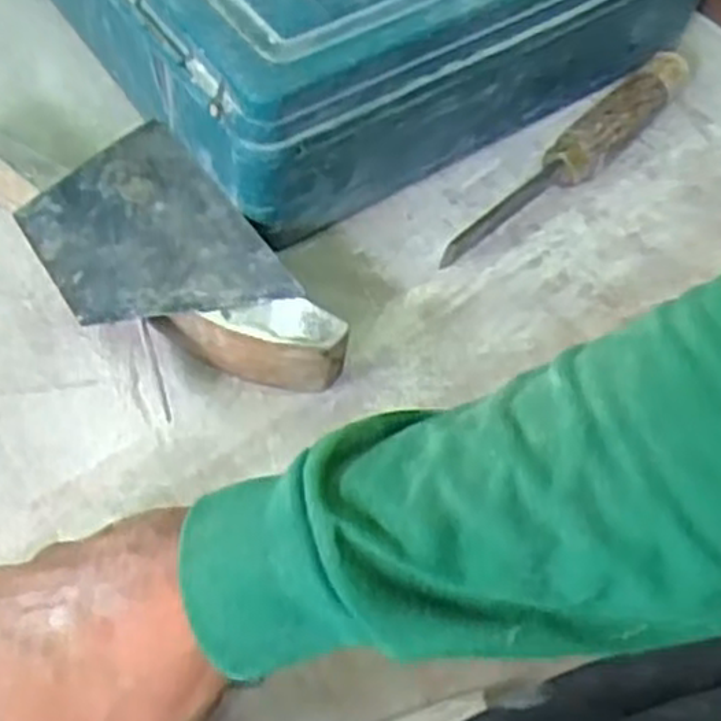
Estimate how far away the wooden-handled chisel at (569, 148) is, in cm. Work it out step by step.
Endpoints: (446, 267), (685, 57)
Actual span: about 17.7 cm
Span in the image = sqrt((685 - 446)^2 + (267 - 57)^2) = 318 px
Focal length: about 1010 px
Distance = focal length * actual span / span in the image = 1010 * 17.7 / 318 = 56.2 cm
